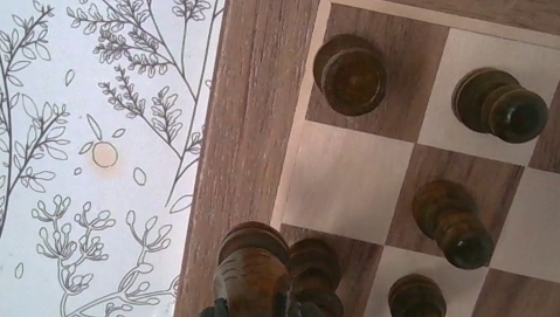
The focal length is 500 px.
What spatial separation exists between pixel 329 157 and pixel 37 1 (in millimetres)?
103

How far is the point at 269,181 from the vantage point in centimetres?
14.1

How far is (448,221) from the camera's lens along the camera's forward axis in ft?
0.40

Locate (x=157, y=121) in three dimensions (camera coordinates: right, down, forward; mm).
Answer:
(-40, -12, 163)

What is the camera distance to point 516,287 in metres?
0.15

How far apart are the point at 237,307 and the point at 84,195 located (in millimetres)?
103

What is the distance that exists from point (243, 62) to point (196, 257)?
0.06 meters

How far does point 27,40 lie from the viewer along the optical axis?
0.16 m

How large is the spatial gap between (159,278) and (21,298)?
0.06 meters

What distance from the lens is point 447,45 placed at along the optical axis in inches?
5.05

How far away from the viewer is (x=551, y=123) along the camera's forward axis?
5.22 inches

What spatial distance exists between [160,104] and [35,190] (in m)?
0.06

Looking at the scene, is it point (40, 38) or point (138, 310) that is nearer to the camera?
point (40, 38)

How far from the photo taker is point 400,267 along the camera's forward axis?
0.480 ft

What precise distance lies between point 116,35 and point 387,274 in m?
0.11

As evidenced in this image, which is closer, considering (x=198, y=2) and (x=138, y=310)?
(x=198, y=2)

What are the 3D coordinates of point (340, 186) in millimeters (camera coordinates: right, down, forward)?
(17, 8, 140)

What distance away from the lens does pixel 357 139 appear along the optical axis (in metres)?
0.14

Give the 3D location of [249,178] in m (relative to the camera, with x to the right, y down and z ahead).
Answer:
(-0.009, 0.006, 0.141)

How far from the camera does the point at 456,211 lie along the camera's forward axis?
0.12 metres

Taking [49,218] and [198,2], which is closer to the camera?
[198,2]

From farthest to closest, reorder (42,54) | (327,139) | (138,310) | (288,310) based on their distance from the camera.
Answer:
(138,310) > (42,54) > (327,139) > (288,310)

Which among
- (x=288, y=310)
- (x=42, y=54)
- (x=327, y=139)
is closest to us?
(x=288, y=310)
